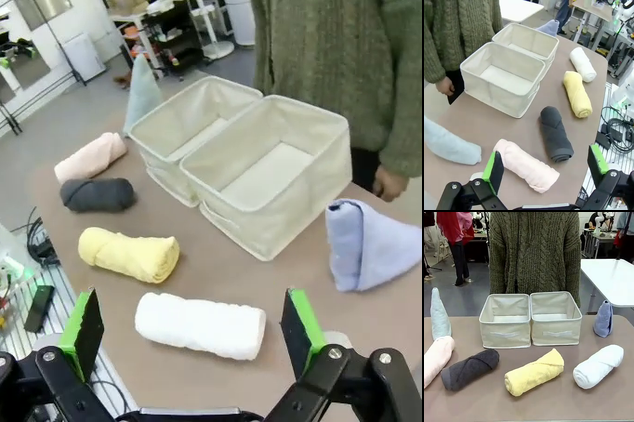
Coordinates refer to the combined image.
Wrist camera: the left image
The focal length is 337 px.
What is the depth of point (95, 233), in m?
0.698
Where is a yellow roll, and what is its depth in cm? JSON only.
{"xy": [130, 252], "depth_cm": 63.5}
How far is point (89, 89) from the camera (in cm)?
378.3
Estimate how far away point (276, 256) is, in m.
0.606
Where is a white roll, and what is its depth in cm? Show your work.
Pixel: (201, 325)
Edges: (194, 350), (203, 300)
Size in pixels = √((203 - 194)² + (350 - 300)²) = 51 px
Actual size ≈ 8.0 cm
Depth = focal length × actual size / size in pixels = 337 × 8.0 / 51 = 52.9 cm
